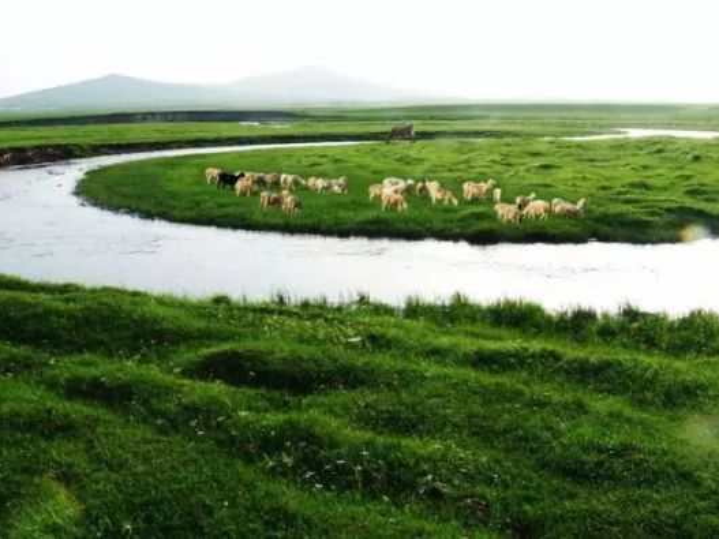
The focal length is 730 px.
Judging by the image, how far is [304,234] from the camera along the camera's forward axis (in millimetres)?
38861

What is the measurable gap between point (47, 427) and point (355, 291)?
15.0 metres

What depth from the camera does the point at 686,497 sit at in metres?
12.2

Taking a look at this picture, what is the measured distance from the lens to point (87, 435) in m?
14.4

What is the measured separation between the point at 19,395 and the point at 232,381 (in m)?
4.58

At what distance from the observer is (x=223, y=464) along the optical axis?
13399 mm

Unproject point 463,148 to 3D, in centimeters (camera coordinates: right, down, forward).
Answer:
(1107, -1297, 7747)

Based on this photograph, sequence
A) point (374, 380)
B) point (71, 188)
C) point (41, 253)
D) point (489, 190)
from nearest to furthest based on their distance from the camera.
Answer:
point (374, 380), point (41, 253), point (489, 190), point (71, 188)

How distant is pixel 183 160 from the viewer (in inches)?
2754

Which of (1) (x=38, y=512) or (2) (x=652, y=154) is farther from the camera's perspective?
(2) (x=652, y=154)

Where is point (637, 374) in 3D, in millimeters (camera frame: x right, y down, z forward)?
(6425, 2425, 16686)

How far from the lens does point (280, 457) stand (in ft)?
44.6

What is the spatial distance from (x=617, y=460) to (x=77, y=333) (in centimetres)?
1402

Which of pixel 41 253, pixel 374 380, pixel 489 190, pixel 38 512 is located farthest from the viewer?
pixel 489 190

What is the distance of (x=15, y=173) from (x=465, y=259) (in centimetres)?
5446

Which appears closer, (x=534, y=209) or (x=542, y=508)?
(x=542, y=508)

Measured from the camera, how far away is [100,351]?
18821 mm

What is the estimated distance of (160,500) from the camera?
1245cm

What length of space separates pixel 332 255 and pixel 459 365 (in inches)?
659

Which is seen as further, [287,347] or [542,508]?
[287,347]

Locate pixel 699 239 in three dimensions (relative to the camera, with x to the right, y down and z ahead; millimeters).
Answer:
(17174, -1518, 36495)

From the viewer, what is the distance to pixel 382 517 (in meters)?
11.8

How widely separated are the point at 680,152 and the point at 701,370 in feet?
179
